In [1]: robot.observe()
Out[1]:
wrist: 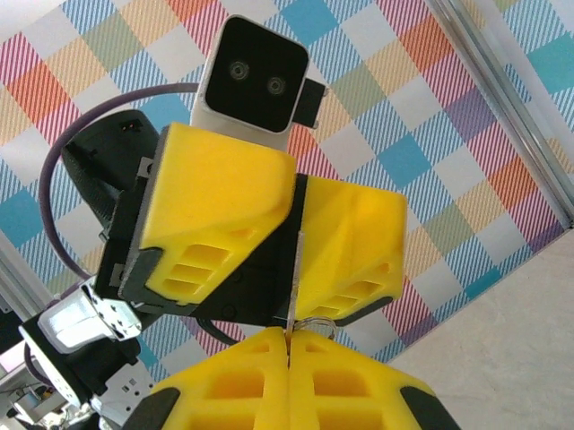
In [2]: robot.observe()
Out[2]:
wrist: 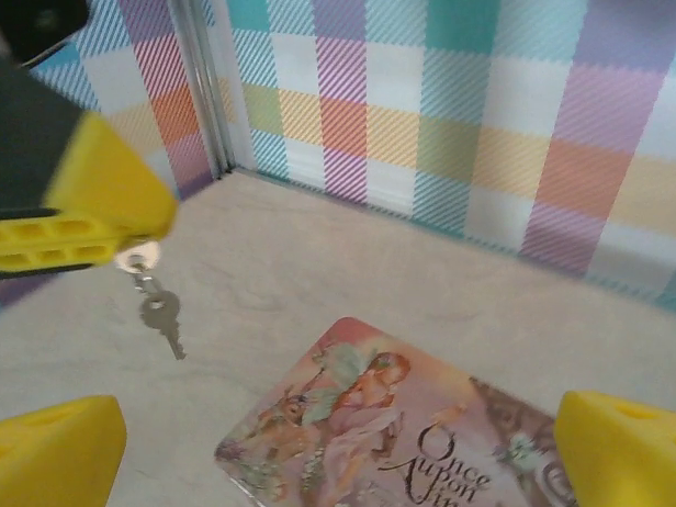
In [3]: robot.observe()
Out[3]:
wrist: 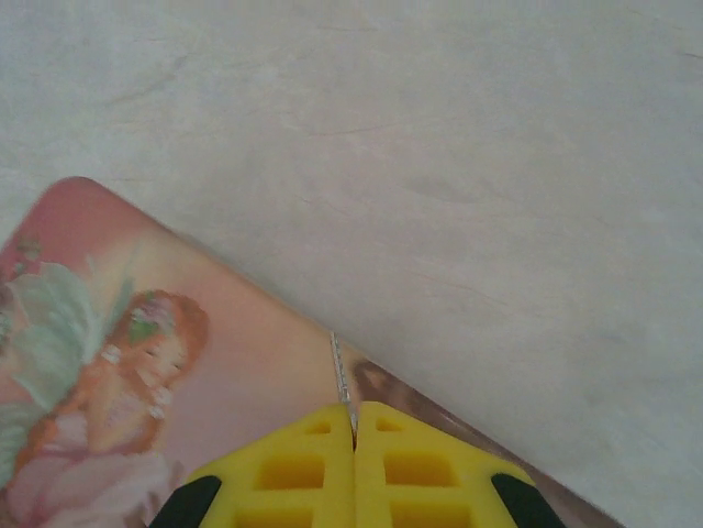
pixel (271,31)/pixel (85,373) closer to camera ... Pixel (85,373)
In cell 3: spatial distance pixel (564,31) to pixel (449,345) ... 19.3 centimetres
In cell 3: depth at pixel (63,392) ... 14.8 centimetres
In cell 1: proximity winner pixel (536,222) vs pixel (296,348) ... Pixel (296,348)
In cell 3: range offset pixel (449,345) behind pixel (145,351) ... 7.6 centimetres
